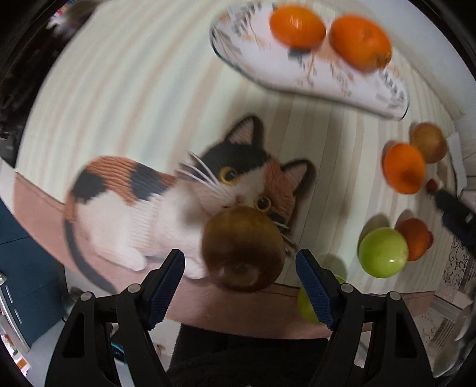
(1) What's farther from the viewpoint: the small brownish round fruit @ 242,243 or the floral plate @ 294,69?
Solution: the floral plate
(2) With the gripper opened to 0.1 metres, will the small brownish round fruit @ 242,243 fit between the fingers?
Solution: yes
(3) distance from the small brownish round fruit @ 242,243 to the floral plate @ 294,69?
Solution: roughly 18.3 centimetres
